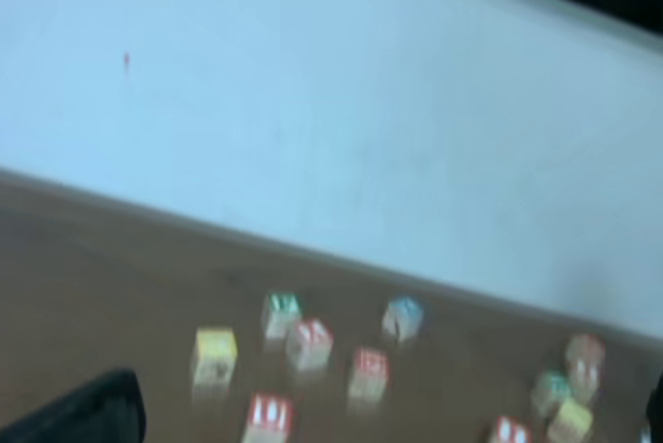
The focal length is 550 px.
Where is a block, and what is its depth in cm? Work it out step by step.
Pixel: (270, 420)
Edge pixels: (246, 423), (289, 433)
Size in pixels = sqrt((289 - 246)^2 + (433 - 423)^2) = 44 px
Real size: about 3.2 cm
Depth = focal length * real size / size in pixels = 550 * 3.2 / 44 = 40.0 cm
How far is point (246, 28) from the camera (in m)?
0.60
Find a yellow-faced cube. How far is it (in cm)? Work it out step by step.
Pixel: (216, 347)
Edge pixels: (214, 328), (214, 384)
Size in pixels = 384 - 328 = 56 px
Real size: about 4.5 cm
Depth = focal length * real size / size in pixels = 550 * 4.5 / 56 = 44.2 cm
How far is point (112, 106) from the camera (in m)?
0.62
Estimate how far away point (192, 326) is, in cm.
50.9
